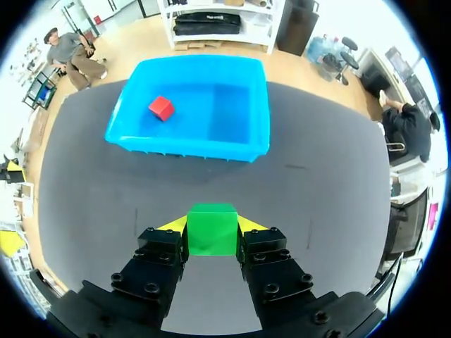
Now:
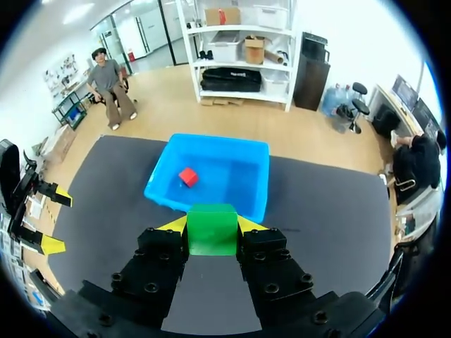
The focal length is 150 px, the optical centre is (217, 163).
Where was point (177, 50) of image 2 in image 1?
[146, 2]
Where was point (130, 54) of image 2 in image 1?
[96, 17]
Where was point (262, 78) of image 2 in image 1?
[242, 21]
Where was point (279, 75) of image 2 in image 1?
[261, 18]
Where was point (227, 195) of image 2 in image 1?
[214, 127]
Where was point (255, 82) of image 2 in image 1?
[234, 24]
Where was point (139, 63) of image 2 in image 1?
[106, 24]
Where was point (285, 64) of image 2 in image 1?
[268, 8]
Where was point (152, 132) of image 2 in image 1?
hidden
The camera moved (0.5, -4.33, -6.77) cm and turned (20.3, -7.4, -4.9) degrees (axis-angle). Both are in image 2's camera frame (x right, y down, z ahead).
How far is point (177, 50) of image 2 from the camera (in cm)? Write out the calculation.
In image 1: (146, 2)
Lens distortion: too large to triangulate
Depth ≈ 258.7 cm
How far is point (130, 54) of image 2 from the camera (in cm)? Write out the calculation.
In image 1: (96, 17)
Lens distortion: too large to triangulate
Depth ≈ 254.8 cm
